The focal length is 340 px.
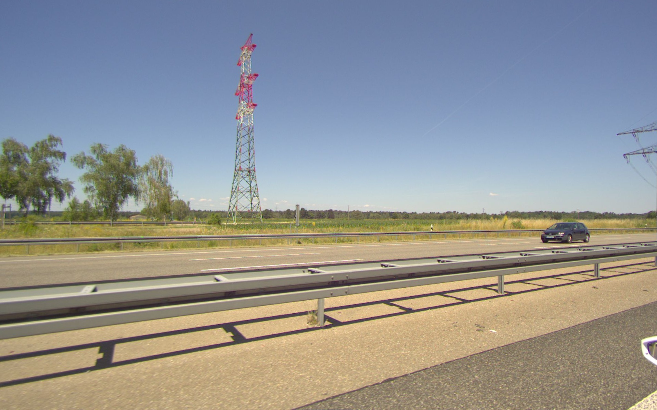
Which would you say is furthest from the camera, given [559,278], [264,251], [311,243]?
[311,243]

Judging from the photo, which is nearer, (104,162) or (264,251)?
(264,251)

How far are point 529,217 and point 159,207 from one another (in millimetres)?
53814

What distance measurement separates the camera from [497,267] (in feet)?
19.7

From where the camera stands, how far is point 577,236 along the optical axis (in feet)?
80.3

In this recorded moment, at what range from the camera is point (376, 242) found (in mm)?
22257

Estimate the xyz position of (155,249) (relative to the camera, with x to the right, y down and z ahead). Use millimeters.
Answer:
(-9365, 2166, 18002)

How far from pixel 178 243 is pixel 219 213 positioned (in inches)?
1739

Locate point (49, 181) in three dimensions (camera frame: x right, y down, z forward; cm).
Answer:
(-2929, -261, 3500)

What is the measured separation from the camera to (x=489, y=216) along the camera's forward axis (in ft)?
140

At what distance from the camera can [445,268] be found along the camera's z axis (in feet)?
17.7

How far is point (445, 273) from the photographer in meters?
5.35

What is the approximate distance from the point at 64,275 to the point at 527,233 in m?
40.6

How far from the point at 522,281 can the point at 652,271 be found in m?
4.57

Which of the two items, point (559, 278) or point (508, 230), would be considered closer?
point (559, 278)

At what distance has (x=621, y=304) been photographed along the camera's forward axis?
5503 millimetres

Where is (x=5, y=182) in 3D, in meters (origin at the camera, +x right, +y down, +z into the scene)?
(-24.68, -1.80, 25.54)

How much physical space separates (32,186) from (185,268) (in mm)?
32621

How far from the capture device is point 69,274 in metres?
9.24

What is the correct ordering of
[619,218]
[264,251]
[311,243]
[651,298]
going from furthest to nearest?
[619,218] > [311,243] > [264,251] > [651,298]

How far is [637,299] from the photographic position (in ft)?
19.5

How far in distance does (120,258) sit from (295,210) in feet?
43.1

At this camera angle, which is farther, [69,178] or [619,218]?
[619,218]
